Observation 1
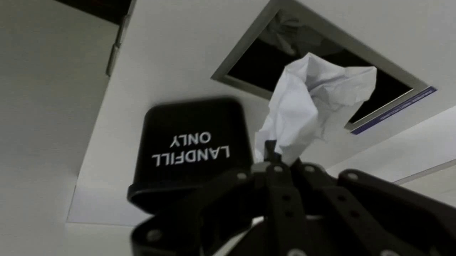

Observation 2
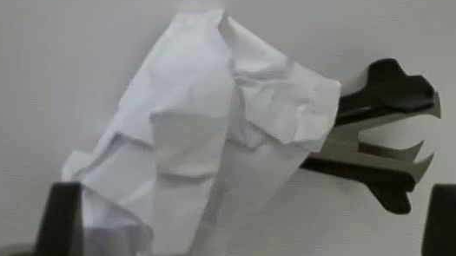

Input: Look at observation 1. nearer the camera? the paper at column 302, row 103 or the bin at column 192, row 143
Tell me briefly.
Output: The closer one is the paper.
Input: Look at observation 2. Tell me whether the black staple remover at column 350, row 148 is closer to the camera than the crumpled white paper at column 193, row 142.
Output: No
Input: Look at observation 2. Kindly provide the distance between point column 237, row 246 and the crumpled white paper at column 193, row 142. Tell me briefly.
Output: About 10.7 cm.
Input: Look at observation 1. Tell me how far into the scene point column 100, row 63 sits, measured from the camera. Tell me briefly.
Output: Maybe 102.3 cm.
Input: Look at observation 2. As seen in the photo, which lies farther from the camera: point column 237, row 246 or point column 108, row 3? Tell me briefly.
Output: It's point column 237, row 246.
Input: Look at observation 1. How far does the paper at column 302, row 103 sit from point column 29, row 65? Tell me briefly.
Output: Close to 103.3 cm.
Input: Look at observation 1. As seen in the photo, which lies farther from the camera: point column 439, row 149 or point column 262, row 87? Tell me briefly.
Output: Looks like point column 439, row 149.
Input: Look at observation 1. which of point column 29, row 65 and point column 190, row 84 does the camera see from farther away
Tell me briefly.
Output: Point column 29, row 65 sits farther back.
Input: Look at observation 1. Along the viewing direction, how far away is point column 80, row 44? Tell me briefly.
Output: Looks like 102.0 cm.
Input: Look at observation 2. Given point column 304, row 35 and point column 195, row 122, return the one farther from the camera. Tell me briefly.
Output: Point column 304, row 35 is deeper.
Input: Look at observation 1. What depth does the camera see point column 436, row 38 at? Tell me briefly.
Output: Depth: 37.4 cm.
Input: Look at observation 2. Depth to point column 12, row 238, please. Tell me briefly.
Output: 21.6 cm, roughly.
